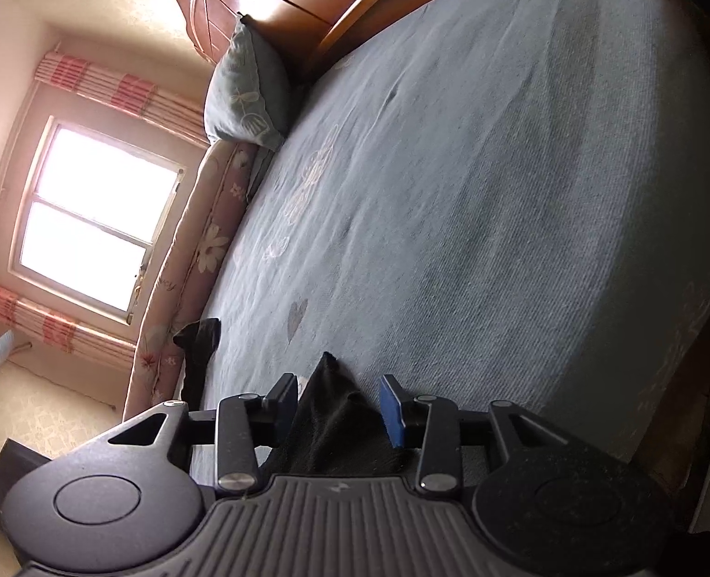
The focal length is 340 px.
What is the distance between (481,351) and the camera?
0.12m

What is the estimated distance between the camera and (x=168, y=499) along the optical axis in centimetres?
4.4

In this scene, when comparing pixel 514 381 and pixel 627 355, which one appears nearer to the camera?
pixel 627 355

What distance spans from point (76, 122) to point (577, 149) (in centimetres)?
266.9

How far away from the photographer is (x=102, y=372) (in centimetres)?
201.9

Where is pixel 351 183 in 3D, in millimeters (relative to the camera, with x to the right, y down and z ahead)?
(-3, -90, 282)

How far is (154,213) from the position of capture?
2.06 meters

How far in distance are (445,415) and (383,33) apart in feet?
1.74

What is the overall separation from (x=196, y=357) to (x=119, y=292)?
6.921 feet

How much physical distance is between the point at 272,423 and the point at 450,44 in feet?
0.90

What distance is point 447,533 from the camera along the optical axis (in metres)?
0.04

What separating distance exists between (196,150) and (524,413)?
2.40 metres

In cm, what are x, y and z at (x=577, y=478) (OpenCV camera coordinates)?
(4.5, 3.7, 4.9)

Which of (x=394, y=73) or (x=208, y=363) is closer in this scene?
(x=394, y=73)

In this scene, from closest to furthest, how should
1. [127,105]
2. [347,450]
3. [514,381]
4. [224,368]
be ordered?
[514,381]
[347,450]
[224,368]
[127,105]

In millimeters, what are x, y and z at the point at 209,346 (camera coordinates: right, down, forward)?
(-277, 110, 599)

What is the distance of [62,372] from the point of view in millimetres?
1883

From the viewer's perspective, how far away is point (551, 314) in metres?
0.10

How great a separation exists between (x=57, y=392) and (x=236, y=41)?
2.77m

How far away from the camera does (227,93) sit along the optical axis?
0.75m

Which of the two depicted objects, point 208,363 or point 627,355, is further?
point 208,363

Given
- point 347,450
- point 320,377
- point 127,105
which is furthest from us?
point 127,105

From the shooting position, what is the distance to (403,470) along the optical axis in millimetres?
112
